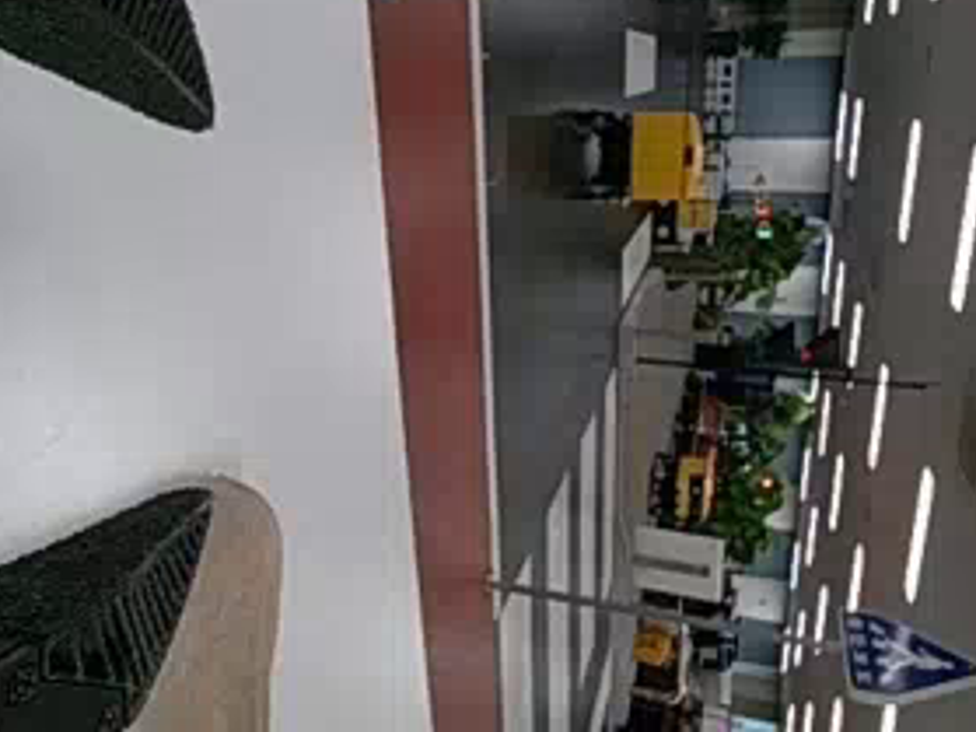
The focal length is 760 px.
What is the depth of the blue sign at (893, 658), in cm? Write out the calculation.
Real span ~ 44.4 cm
Endpoints: (844, 658), (963, 658)
Apparent span = 963 - 844 = 119 px
Depth = focal length * real span / apparent span = 760 * 44.4 / 119 = 283.6 cm
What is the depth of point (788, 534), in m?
13.470
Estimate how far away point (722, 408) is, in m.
13.540
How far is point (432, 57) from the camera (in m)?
2.726
